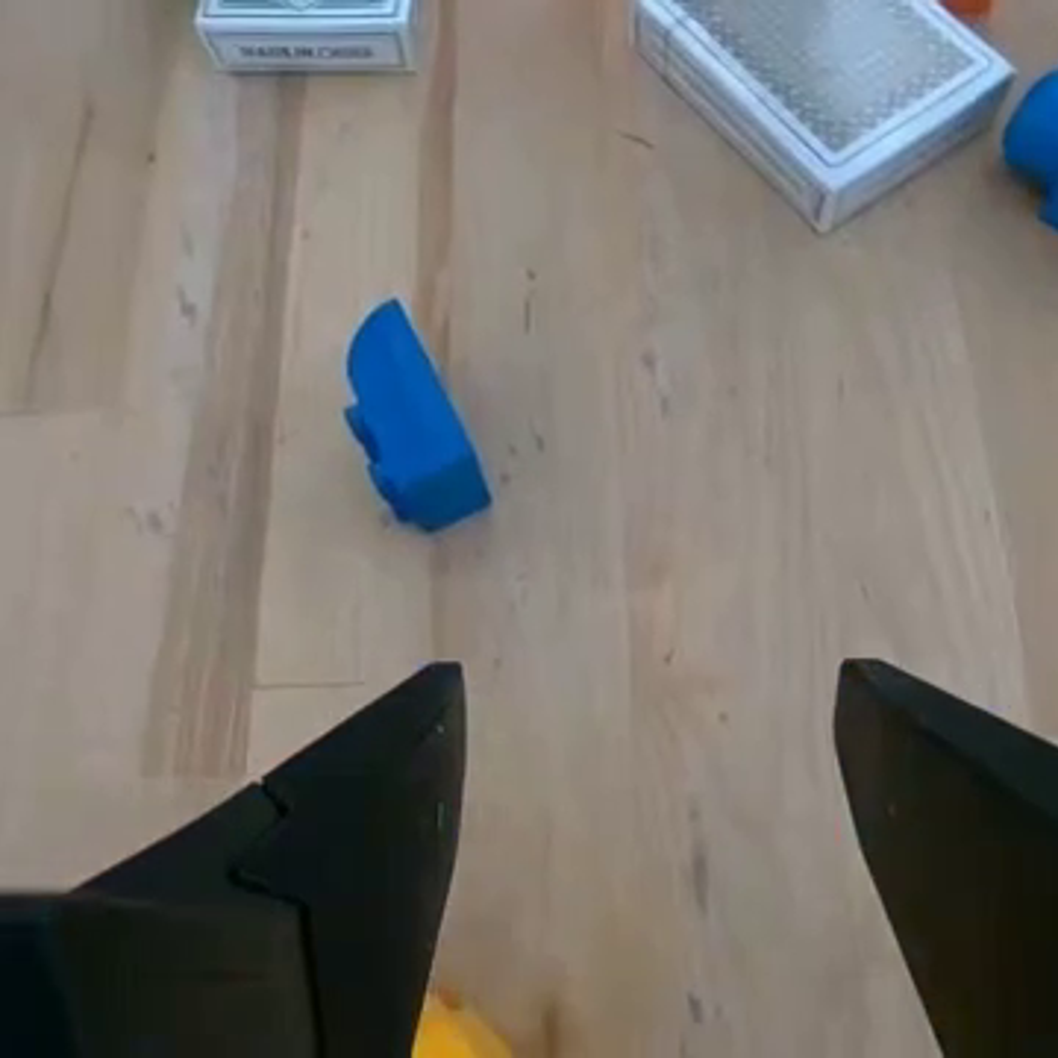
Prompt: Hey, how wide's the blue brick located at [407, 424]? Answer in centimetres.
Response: 2.3 cm

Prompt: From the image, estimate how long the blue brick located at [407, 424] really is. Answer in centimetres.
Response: 5.2 cm

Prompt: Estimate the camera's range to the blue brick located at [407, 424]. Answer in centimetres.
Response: 22.0 cm

